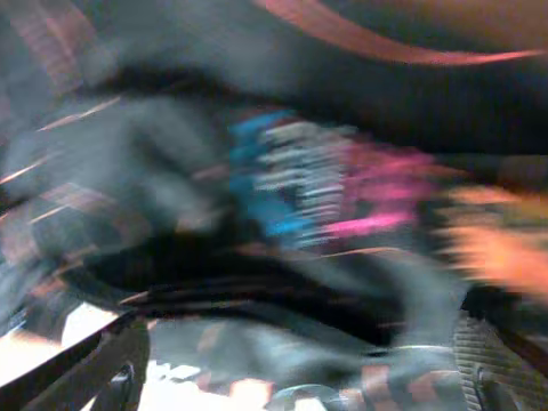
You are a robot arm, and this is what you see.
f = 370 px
> Verify: the spot at pixel (137, 321) has smaller depth from the camera than the spot at pixel (312, 367). Yes or no?
Yes.
> Depth reading at the spot at pixel (462, 121)?
Roughly 10.0 centimeters.
> Relative to the camera, is the spot at pixel (276, 380) farther off than the spot at pixel (180, 77)? Yes or no?
Yes.
